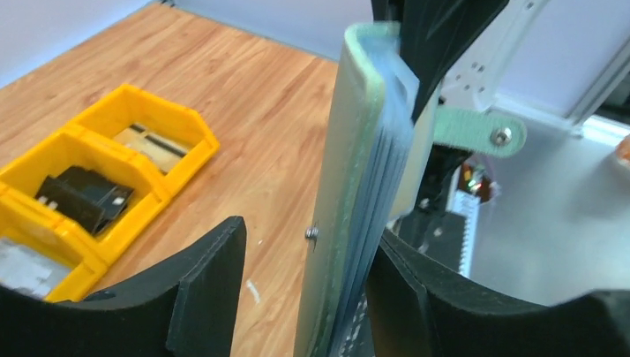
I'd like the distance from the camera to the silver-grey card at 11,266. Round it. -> 43 centimetres
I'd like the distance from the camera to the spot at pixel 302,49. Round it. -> 91 centimetres
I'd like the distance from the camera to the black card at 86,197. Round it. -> 50 centimetres
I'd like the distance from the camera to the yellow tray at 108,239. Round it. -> 45 centimetres
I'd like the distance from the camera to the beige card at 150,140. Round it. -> 61 centimetres
